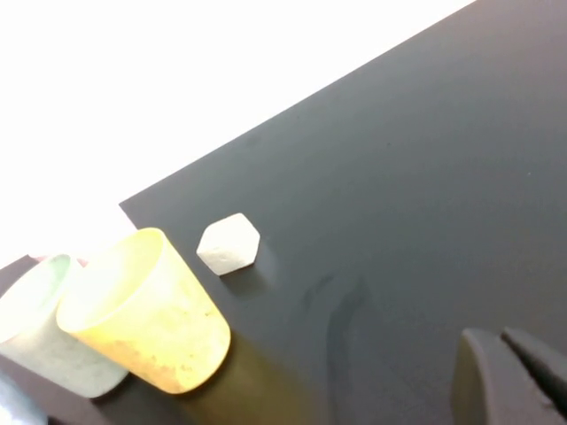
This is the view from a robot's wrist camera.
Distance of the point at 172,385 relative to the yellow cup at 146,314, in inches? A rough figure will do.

around 2 in

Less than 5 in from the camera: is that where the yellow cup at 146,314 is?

no

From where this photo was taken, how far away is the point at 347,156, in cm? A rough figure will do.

around 36 cm

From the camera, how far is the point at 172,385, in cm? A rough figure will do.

around 28 cm

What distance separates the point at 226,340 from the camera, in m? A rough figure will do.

around 0.29 m

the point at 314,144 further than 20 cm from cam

yes

